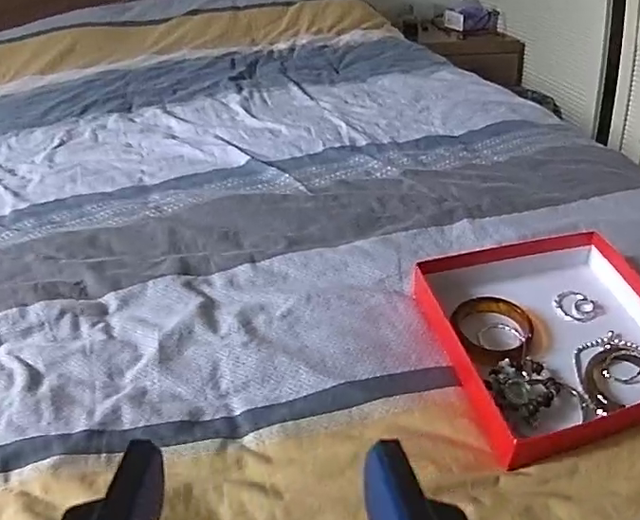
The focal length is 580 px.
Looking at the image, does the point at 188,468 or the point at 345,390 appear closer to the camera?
the point at 188,468

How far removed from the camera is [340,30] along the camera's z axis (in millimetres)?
1485

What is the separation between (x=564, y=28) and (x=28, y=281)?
172.5 cm

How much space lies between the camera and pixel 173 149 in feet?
2.808

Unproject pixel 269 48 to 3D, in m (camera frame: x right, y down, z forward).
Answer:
(-0.117, -0.528, 1.383)

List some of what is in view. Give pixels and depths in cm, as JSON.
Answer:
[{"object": "red box", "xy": [502, 439], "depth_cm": 37.4}]

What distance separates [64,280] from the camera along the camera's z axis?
0.559 meters

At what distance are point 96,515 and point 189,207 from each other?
24.71 inches

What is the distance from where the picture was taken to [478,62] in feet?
6.045

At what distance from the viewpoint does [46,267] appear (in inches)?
22.97

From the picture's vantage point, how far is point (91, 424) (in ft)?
1.329

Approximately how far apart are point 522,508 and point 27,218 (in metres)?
0.657

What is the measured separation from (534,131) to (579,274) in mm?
391

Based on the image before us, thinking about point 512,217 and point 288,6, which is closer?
point 512,217

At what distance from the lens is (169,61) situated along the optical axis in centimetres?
131.3

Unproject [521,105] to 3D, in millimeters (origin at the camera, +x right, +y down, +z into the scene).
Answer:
(365, -281, 986)

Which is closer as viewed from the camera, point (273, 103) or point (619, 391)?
point (619, 391)

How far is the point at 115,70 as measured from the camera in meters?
1.260
